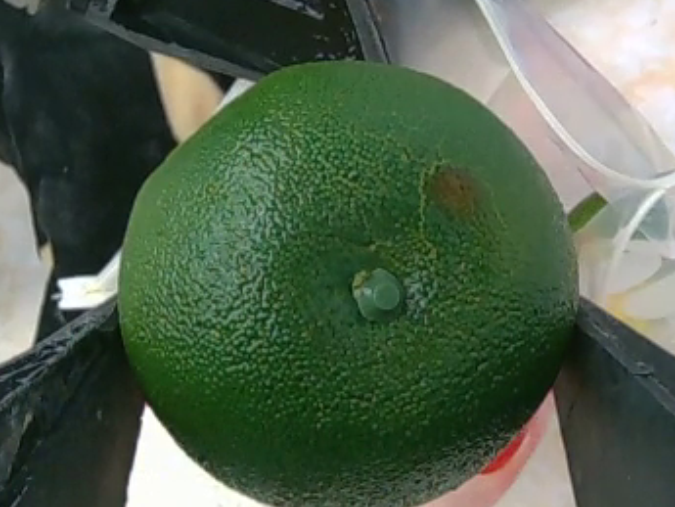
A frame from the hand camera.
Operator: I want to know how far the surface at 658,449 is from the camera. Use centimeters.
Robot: 9.3 cm.
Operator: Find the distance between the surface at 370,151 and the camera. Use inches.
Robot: 4.4 in.
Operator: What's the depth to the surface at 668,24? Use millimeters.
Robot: 478 mm.
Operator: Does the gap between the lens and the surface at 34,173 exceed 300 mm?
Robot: Yes.
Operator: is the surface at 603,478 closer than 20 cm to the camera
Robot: Yes.
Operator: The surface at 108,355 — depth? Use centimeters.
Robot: 11.9 cm.
